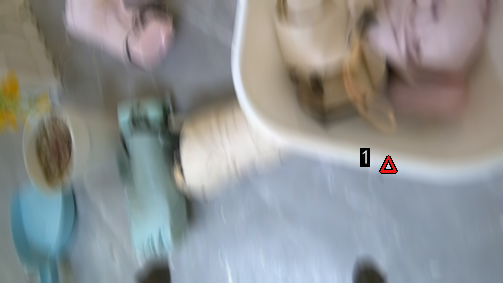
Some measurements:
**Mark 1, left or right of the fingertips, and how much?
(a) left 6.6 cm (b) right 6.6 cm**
b

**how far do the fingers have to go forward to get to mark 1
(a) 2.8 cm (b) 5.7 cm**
b

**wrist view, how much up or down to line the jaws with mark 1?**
up 0.4 cm

